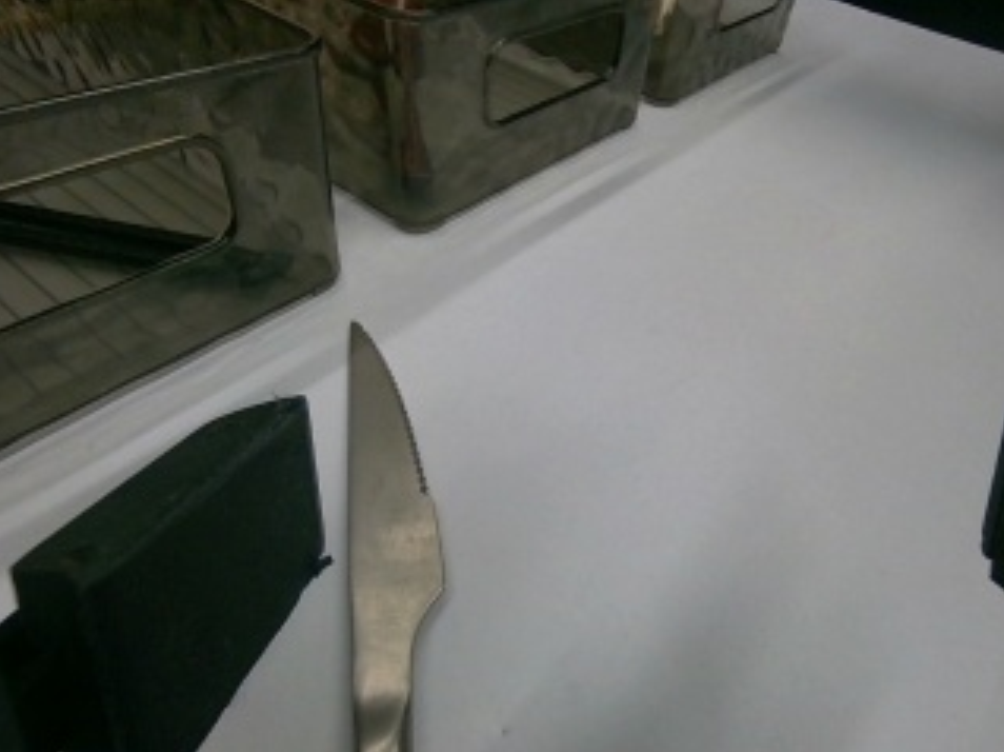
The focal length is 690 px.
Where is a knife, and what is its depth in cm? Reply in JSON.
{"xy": [393, 513], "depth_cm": 16.9}
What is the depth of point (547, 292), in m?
0.242
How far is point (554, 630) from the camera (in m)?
0.157
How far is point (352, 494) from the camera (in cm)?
17.1
